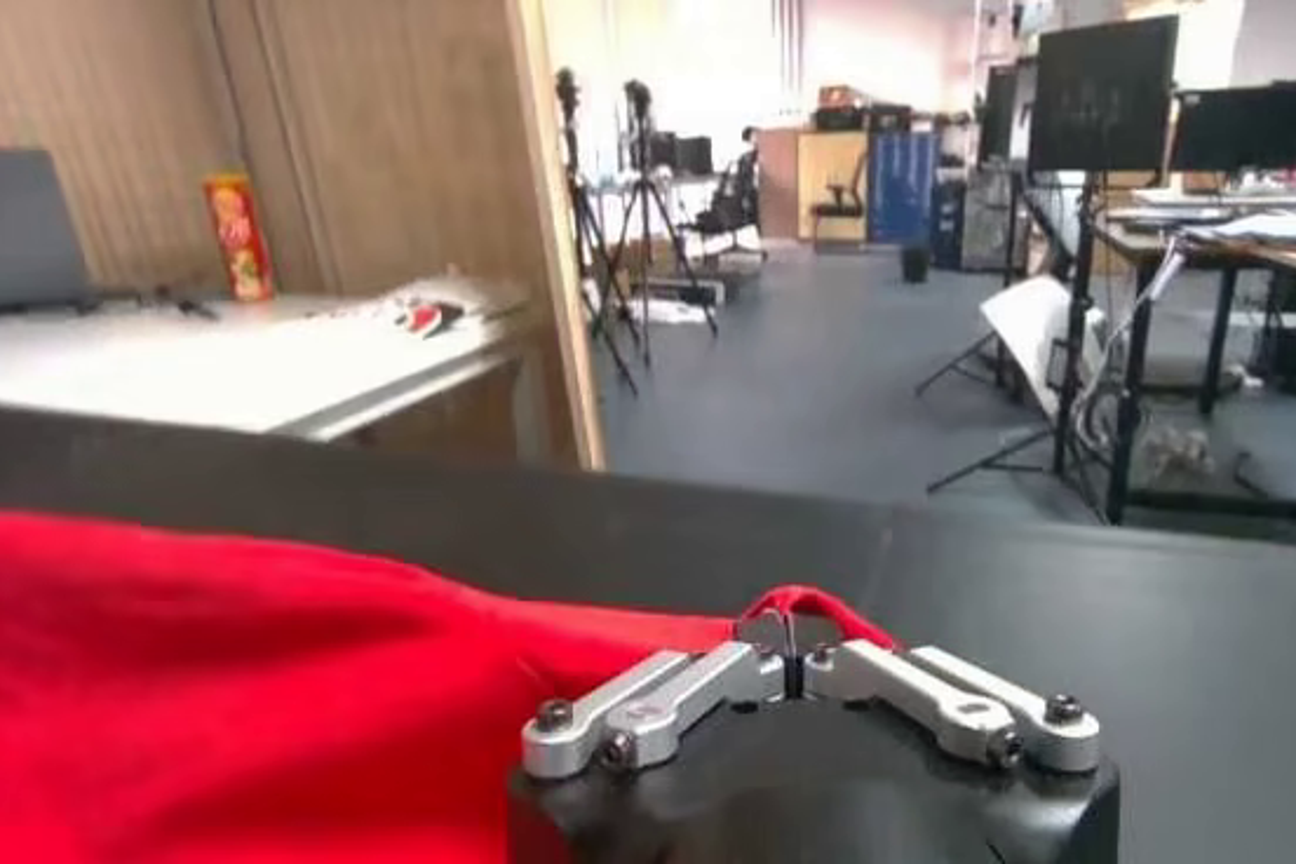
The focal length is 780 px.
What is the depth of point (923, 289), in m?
5.447
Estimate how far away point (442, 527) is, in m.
0.490
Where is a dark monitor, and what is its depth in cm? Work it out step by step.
Position in the image: (1099, 120)
Opposite edges: (1036, 89), (1167, 97)
Apparent size = √((1167 - 1036)² + (97 - 89)²) = 131 px
True size ≈ 30.9 cm
Depth = focal length · true size / apparent size = 780 · 30.9 / 131 = 184.0 cm
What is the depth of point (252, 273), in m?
1.337
